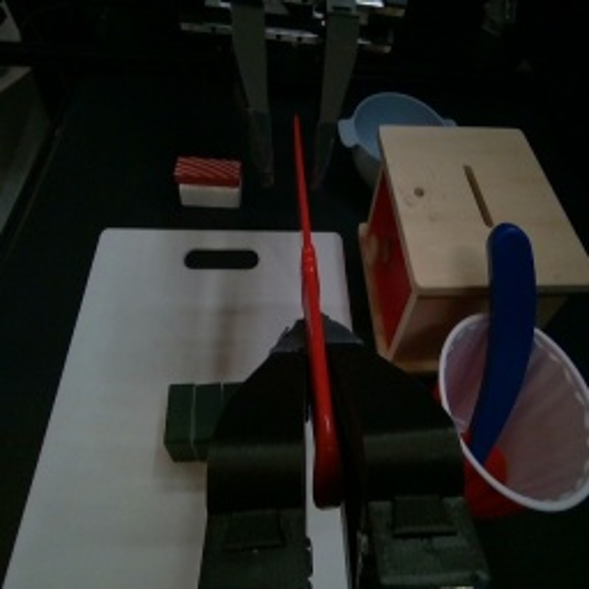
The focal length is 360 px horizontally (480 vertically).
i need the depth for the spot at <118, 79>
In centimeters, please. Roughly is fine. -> about 53 centimeters
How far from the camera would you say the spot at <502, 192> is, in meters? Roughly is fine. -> about 0.29 meters
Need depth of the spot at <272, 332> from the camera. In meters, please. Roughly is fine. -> about 0.36 meters
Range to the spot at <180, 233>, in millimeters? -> about 405 millimeters
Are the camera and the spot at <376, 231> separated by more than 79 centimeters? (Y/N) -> N
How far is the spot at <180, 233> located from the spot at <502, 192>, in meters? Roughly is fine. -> about 0.32 meters
